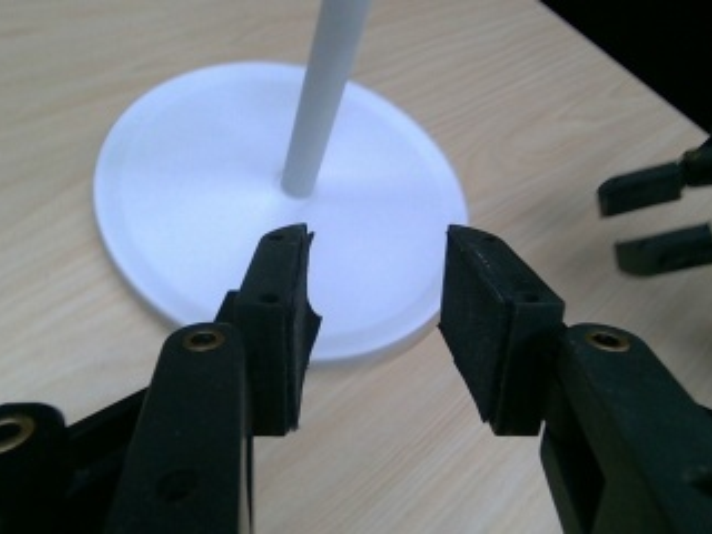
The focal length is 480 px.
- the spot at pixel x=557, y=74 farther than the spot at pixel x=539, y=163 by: 7.7 centimeters
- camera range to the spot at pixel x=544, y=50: 45.8 centimeters
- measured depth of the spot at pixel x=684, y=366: 29.7 centimeters
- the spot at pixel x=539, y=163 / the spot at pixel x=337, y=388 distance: 24.0 centimeters
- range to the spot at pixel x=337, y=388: 22.9 centimeters
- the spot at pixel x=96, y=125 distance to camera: 27.1 centimeters
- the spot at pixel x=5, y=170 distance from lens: 24.1 centimeters
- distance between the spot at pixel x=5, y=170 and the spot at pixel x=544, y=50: 44.5 centimeters
